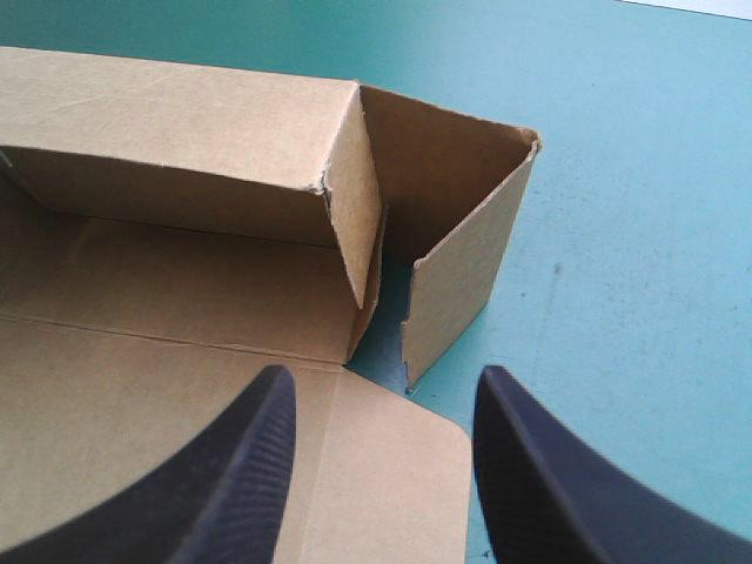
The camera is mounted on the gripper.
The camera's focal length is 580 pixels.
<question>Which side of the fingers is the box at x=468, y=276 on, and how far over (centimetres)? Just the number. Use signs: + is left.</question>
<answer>-5.5</answer>
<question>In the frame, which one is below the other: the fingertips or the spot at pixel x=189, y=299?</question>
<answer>the fingertips</answer>
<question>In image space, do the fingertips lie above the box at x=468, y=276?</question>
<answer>no</answer>
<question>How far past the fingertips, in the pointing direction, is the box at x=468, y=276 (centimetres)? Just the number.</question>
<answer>22.3</answer>
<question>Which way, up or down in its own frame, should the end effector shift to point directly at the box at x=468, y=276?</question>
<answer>down</answer>
